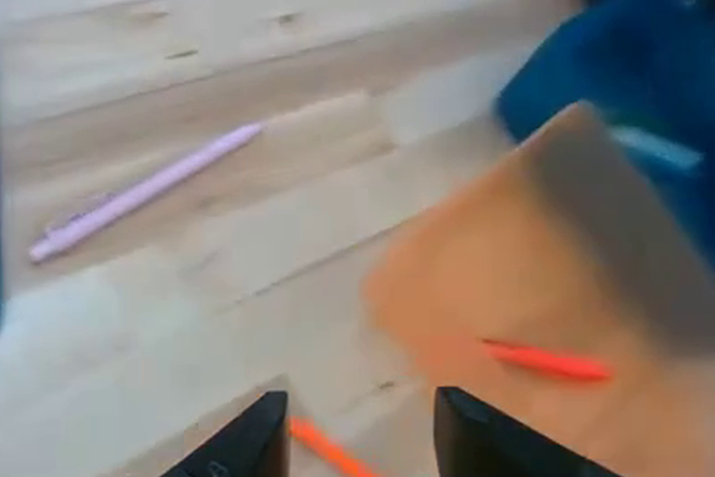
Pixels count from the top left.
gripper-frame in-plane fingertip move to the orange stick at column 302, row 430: 0.5 in left, 3.9 in down
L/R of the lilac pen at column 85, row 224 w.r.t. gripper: left
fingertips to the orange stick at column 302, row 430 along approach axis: 6.2 in
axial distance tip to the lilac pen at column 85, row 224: 6.8 in
